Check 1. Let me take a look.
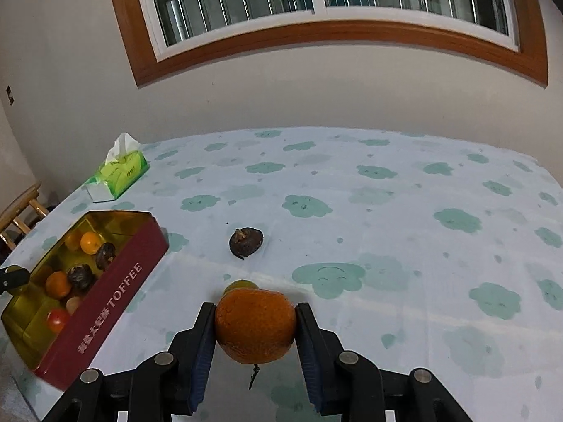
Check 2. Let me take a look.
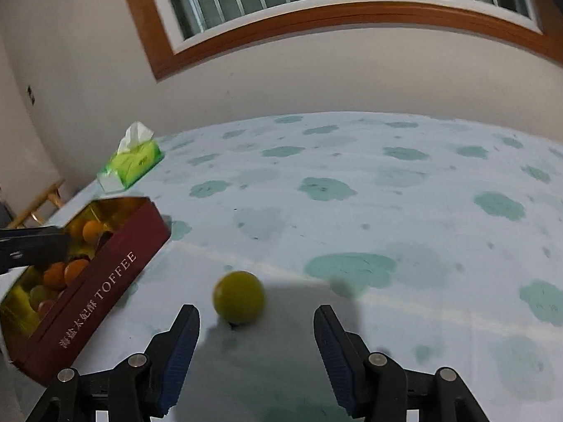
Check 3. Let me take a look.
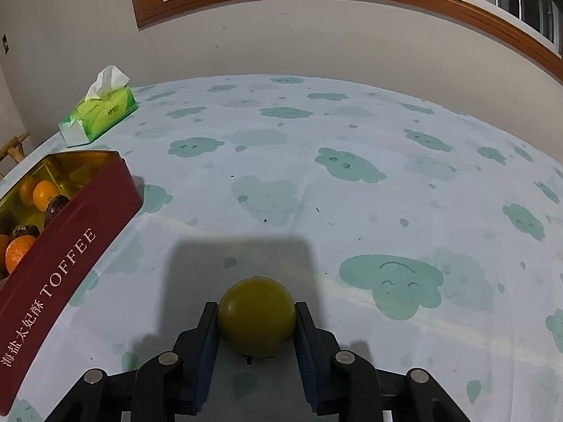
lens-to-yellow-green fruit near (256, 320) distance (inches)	3.8
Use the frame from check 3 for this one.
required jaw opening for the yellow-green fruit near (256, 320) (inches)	1.3
